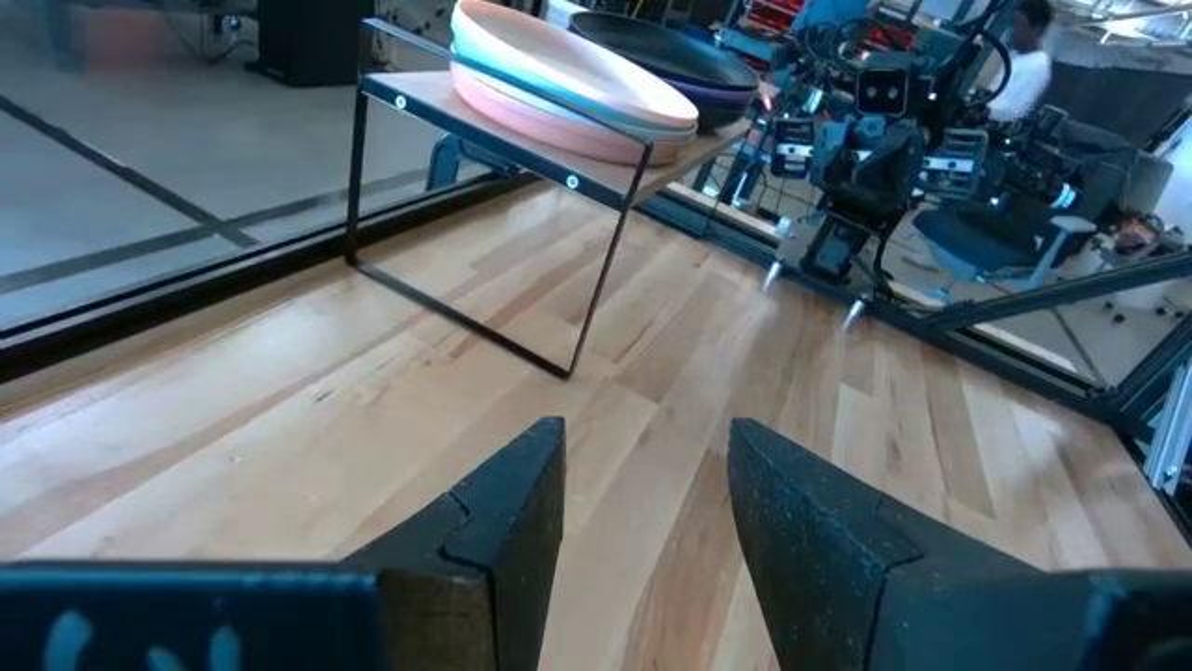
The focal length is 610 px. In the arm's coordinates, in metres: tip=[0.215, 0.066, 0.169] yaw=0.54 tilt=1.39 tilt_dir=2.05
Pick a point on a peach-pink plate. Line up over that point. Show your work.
Peach-pink plate: at (507, 40)
Spot straight below the gripper: below the picture
Offset right in the picture ~ -0.075 m
Offset up in the picture ~ 0.311 m
Picture right, in the arm's axes = (cos(yaw), sin(yaw)) = (cos(0.54), sin(0.54)) = (0.858, 0.514)
Picture up, in the arm's axes = (-sin(yaw), cos(yaw)) = (-0.514, 0.858)
Move = offset right * picture right + offset up * picture up = -0.075 * (0.858, 0.514) + 0.311 * (-0.514, 0.858) = (-0.224, 0.228) m
Goal = tip + move = (0.215, 0.066) + (-0.224, 0.228) = (-0.009, 0.294) m
Distance to move = sqrt((-0.224)**2 + 0.228**2) = 0.320 m
Lined up before the move (within 0.02 m)? 0.320 >= 0.02, so no
